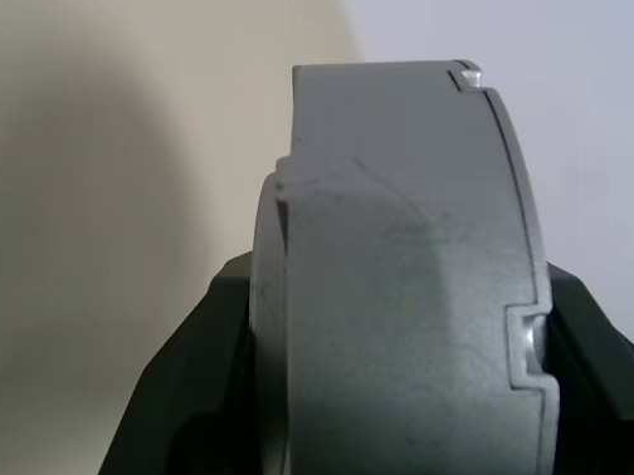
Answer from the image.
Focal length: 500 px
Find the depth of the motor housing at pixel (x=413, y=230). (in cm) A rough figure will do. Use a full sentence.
In camera coordinates, the motor housing at pixel (x=413, y=230) has a depth of 6 centimeters.
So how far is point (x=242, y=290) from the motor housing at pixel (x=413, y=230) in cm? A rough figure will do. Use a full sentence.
As the crow flies, point (x=242, y=290) to the motor housing at pixel (x=413, y=230) is 3 centimeters.
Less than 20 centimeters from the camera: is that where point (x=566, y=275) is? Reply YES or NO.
YES
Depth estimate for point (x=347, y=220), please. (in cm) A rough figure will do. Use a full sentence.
The distance between the camera and point (x=347, y=220) comes out to 6 centimeters.
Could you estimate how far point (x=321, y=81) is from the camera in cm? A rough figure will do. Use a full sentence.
The camera depth at point (x=321, y=81) is 8 centimeters.
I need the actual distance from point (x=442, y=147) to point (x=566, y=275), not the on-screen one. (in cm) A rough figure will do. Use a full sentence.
Point (x=442, y=147) and point (x=566, y=275) sit about 3 centimeters from each other.
